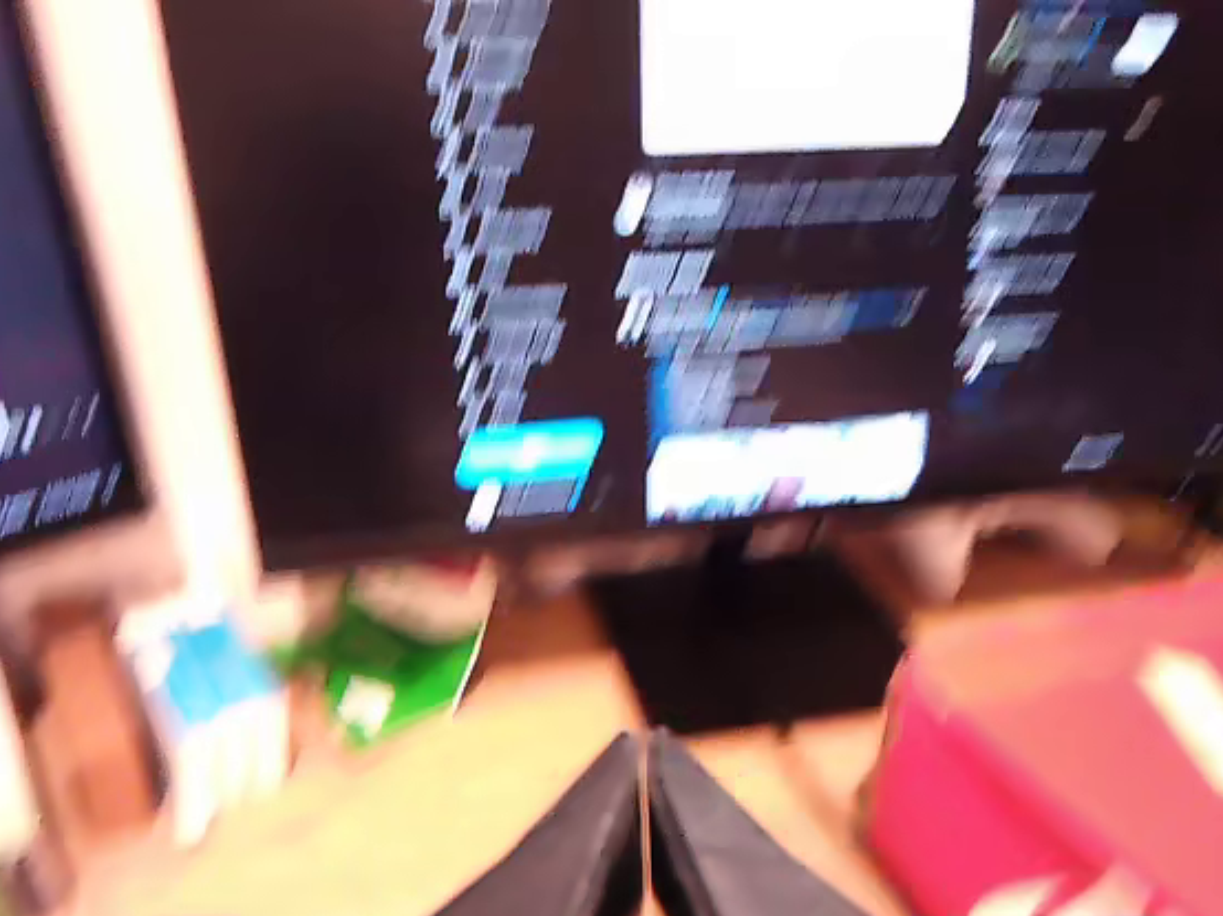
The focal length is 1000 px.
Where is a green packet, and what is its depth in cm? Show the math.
Pixel: (389, 678)
Edge pixels: (340, 601), (449, 713)
Size in the image = √((449 - 340)² + (713 - 601)²) = 156 px
True size ≈ 9.5 cm
Depth = focal length · true size / size in the image = 1000 · 9.5 / 156 = 60.9 cm
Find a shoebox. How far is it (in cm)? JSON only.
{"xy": [1082, 793], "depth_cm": 36.5}
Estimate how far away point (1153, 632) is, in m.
0.452
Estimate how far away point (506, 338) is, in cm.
44.9
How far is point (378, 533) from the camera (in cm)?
47.3
